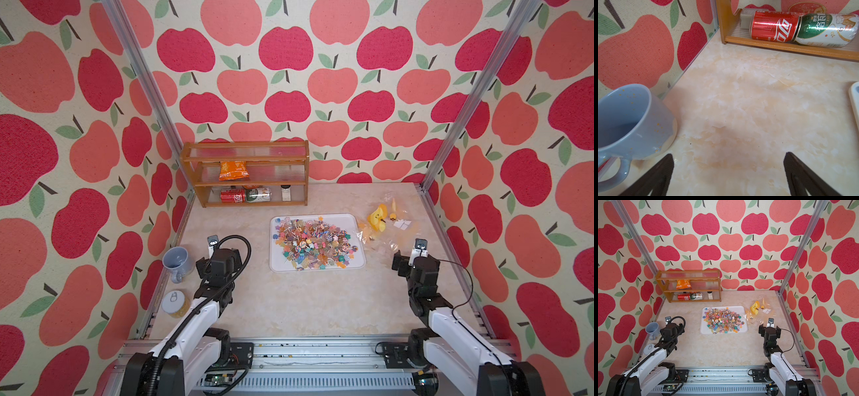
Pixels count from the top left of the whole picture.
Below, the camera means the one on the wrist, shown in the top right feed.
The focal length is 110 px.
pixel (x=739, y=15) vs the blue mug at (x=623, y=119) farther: pixel (x=739, y=15)
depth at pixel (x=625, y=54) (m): 0.22
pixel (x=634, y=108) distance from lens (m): 0.19
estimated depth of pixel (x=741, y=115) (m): 0.22
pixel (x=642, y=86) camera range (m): 0.16
